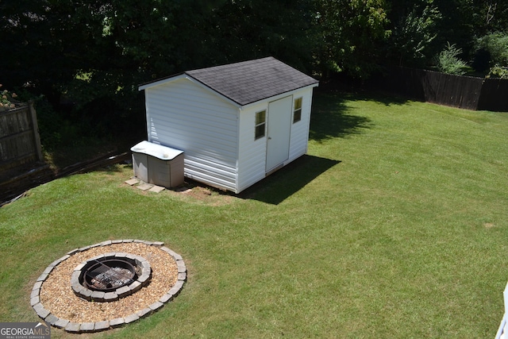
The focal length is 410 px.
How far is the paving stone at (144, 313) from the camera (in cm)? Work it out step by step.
Edge pixels: (137, 315), (150, 309)
Actual span: about 21.5 cm
Apparent span = sqrt((150 - 137)^2 + (315 - 309)^2) = 14 px
Depth = focal length * actual span / apparent span = 410 * 21.5 / 14 = 629.6 cm
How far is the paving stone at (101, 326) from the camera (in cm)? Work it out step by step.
Edge pixels: (94, 327), (109, 324)
Actual span: about 22.2 cm
Apparent span = sqrt((109 - 94)^2 + (327 - 324)^2) = 15 px
Depth = focal length * actual span / apparent span = 410 * 22.2 / 15 = 606.8 cm
